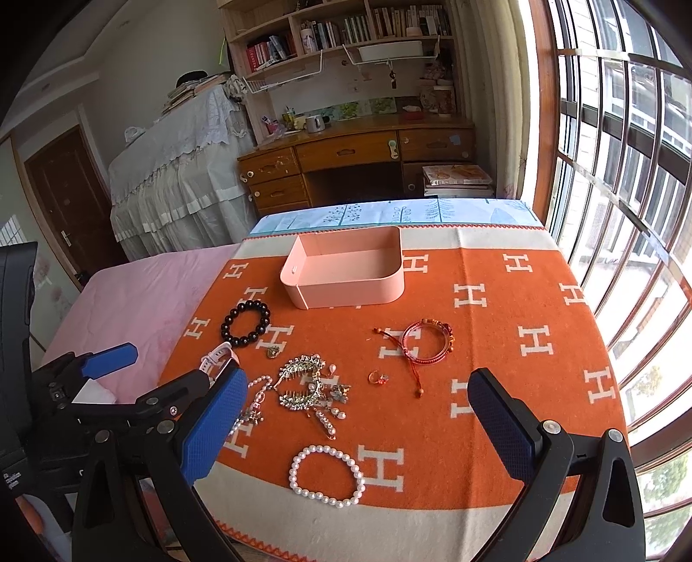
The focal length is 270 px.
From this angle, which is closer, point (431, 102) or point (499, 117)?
point (499, 117)

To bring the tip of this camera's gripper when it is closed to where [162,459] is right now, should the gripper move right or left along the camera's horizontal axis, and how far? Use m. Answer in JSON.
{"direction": "left", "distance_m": 0.056}

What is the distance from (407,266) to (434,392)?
0.211 meters

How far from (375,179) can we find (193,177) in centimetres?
108.4

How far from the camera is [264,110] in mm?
1297

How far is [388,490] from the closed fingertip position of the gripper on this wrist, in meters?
0.165

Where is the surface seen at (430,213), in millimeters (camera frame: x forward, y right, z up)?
(518, 152, 175)

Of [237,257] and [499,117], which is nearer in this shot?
[237,257]

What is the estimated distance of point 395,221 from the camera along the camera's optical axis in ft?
1.693

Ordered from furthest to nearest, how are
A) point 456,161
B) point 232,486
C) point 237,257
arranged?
point 456,161 > point 237,257 > point 232,486

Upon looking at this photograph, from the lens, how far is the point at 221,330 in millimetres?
392

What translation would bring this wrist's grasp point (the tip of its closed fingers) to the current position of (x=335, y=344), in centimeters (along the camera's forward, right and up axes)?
(20.6, -2.9, -2.3)

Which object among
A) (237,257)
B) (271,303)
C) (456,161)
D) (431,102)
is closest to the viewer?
(271,303)

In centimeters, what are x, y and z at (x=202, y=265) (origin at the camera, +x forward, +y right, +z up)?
(80.9, -54.3, 11.2)

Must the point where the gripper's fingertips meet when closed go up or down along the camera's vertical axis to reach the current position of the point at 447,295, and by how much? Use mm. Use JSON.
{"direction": "up", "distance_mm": 39}

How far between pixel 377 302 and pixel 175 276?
836 millimetres

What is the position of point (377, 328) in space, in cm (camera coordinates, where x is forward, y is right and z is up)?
(33.6, 2.5, -3.9)

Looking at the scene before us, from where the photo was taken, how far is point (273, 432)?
0.262 meters

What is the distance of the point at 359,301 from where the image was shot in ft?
1.209

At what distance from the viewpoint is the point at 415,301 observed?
0.359 m

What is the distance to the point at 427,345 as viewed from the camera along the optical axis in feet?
1.007

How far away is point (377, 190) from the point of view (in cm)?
151.6

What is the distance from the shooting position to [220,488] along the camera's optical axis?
0.704 ft

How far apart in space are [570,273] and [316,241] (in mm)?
442

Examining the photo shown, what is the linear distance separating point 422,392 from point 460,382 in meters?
0.045

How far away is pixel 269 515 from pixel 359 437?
0.439 feet

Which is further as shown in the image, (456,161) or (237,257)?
(456,161)
